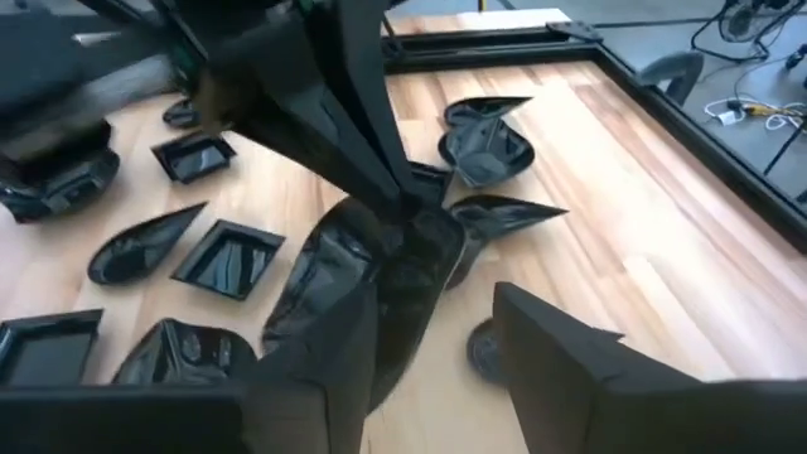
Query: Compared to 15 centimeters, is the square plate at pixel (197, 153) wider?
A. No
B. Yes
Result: A
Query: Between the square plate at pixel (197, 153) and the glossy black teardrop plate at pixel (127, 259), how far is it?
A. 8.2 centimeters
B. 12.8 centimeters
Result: B
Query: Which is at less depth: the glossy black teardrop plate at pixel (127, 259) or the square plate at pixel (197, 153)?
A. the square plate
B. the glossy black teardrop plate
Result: B
